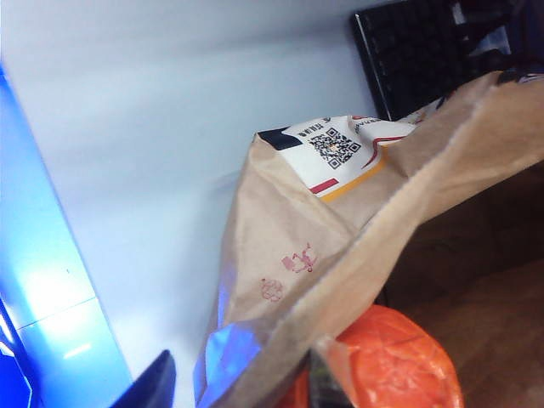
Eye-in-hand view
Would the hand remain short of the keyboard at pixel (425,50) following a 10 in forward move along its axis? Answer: Yes
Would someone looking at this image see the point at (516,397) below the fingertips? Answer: Yes
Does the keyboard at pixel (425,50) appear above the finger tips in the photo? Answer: Yes
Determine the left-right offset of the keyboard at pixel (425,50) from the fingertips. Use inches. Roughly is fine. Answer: 6 to the right
